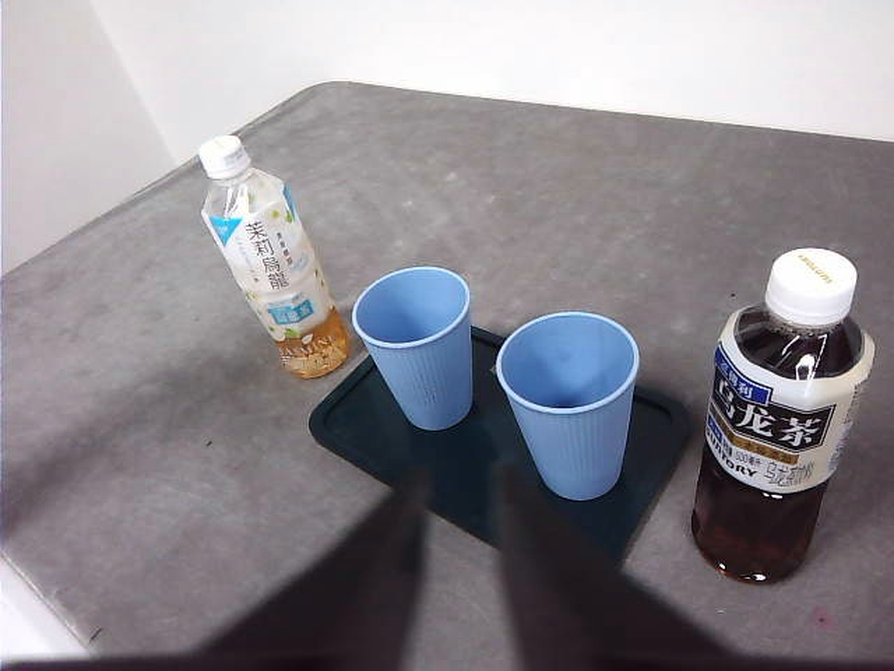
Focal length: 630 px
To get the blue cup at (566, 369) sliding away from the bottle at (792, 359), which side of it do I hit, right or left, camera view? Answer: right
Mirror the photo across its vertical centre line. From the blue cup, which way is the bottle at (792, 359) now, right or left? Answer: left
